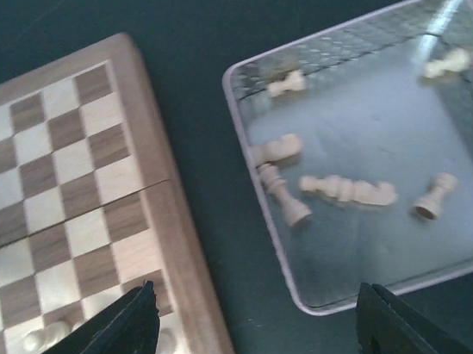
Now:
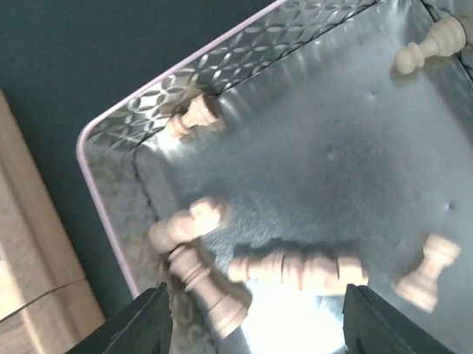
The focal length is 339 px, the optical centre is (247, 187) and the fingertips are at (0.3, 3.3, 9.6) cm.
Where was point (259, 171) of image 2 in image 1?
[327, 125]
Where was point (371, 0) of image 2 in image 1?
[412, 34]
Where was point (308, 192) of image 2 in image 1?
[359, 143]
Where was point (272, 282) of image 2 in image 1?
[330, 193]
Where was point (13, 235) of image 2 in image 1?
[144, 139]
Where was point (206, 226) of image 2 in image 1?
[289, 150]
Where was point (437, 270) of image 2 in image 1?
[443, 193]
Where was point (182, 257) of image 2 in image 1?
[268, 169]
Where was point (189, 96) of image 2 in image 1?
[291, 68]
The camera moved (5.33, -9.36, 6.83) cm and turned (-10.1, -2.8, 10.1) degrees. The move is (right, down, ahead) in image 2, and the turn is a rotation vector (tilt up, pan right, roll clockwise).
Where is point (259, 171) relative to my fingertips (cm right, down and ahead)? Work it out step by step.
Same point in image 1: (327, 125)
Lens distortion: small
Corrected for the turn = (327, 125) rotated by (10.1, 2.8, -10.1) degrees = (331, 44)
Parallax in y = 44 - 171 = -127 px
Pixels from centre = 44 - 187 = -143 px
Depth = (focal length * move down - pixels from centre * move ahead) / parallax = (339 * (-9.36) - (-143) * 6.83) / (-127) = (-3173.04 - (-976.69)) / (-127) = -2196.35 / (-127) = 17.3 cm
Right of the camera = (x - centre x) * depth / focal length = (259 - 247) * 17.3 / 339 = 0.6 cm
Down from the camera = (y - centre y) * depth / focal length = (171 - 187) * 17.3 / 339 = -0.8 cm
Offset = (right, down, depth) - fingertips = (0.6, -0.8, 17.3) - (0.3, 3.3, 9.6) = (0.3, -4.1, 7.7) cm
Would the fingertips close on that exact spot? no
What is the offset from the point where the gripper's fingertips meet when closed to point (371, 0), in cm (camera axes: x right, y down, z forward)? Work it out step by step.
Same point in image 1: (412, 34)
Lens distortion: small
Corrected for the turn = (412, 34) rotated by (10.1, 2.8, -10.1) degrees = (414, -84)
Parallax in y = -84 - 0 = -84 px
Pixels from centre = -84 - 187 = -271 px
Depth = (focal length * move down - pixels from centre * move ahead) / parallax = (339 * (-9.36) - (-271) * 6.83) / (-84) = (-3173.04 - (-1850.93)) / (-84) = -1322.11 / (-84) = 15.7 cm
Right of the camera ~ 5.9 cm
Down from the camera ~ -8.8 cm
Offset = (right, down, depth) - fingertips = (5.9, -8.8, 15.7) - (0.3, 3.3, 9.6) = (5.6, -12.1, 6.1) cm
Would the fingertips close on that exact spot? no
